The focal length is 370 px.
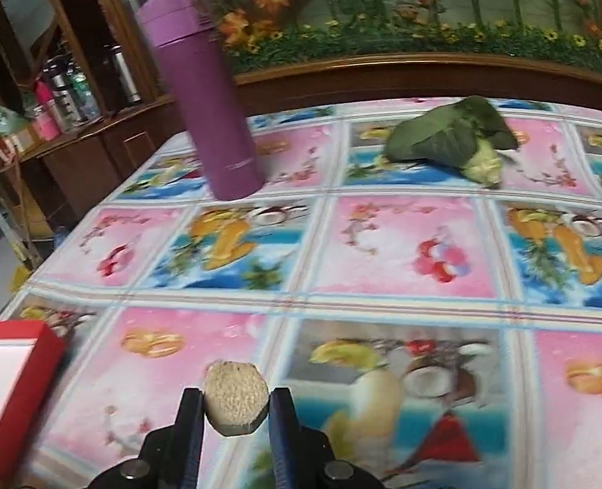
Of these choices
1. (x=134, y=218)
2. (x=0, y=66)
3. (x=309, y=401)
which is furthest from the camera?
(x=0, y=66)

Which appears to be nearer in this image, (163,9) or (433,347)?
(433,347)

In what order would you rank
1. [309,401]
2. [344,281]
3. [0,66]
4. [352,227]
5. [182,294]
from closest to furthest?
[309,401] → [344,281] → [182,294] → [352,227] → [0,66]

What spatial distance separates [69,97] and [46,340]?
1.697 m

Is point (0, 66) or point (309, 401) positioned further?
point (0, 66)

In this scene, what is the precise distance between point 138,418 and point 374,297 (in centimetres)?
16.4

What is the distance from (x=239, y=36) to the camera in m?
1.128

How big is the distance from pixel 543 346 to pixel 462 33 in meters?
1.147

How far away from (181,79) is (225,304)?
211 mm

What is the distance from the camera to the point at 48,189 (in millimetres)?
1752

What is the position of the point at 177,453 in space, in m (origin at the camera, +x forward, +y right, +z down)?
(0.074, -0.028, 0.050)

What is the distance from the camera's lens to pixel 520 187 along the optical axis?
0.311 m

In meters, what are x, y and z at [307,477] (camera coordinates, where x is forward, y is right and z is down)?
(0.074, 0.003, 0.053)

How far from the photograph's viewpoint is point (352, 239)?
0.286 m

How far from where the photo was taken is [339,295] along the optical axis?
238 millimetres

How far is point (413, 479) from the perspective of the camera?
13.6 cm

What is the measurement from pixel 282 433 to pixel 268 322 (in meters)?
0.141

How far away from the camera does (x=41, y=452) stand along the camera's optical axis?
0.546 ft

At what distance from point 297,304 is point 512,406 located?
146 millimetres

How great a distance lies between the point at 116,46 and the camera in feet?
4.152

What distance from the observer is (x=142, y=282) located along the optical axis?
0.293m

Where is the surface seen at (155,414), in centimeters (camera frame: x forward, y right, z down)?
(18.5, -8.3, 9.8)

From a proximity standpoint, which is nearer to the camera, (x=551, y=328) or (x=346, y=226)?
(x=551, y=328)
